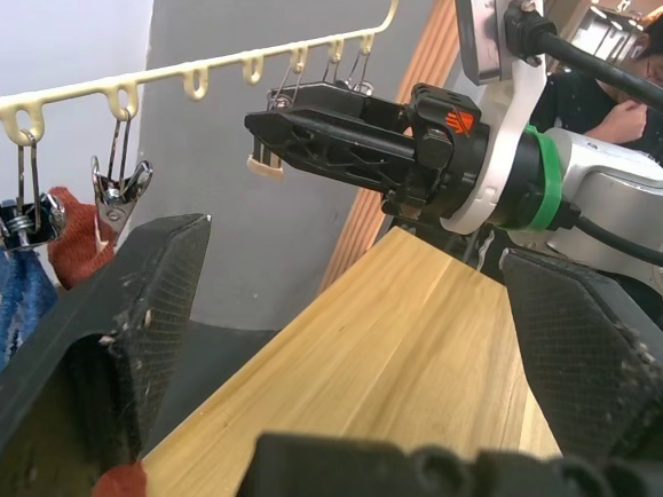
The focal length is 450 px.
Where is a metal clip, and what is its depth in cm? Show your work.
Location: (116, 196)
Opposite edges: (93, 181), (150, 178)
Span in pixels = √((150 - 93)² + (181 - 178)²) = 57 px
Actual span ≈ 2.0 cm
Distance = focal length · actual span / span in pixels = 450 · 2.0 / 57 = 15.8 cm
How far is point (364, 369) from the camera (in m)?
0.44
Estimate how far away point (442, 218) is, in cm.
20.5
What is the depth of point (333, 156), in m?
0.19
